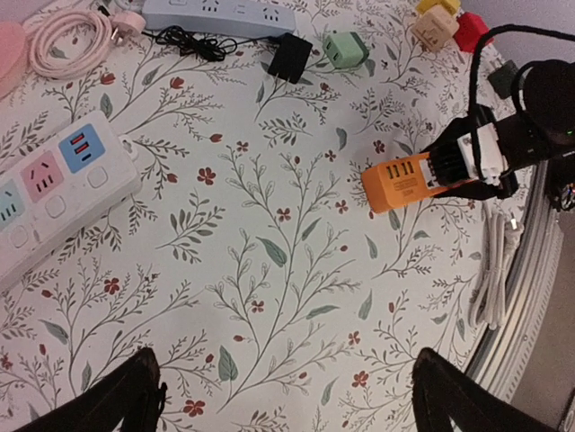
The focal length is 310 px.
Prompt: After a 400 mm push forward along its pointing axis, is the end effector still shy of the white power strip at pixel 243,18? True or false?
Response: false

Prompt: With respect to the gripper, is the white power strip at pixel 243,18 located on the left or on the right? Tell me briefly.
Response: Hmm, left.

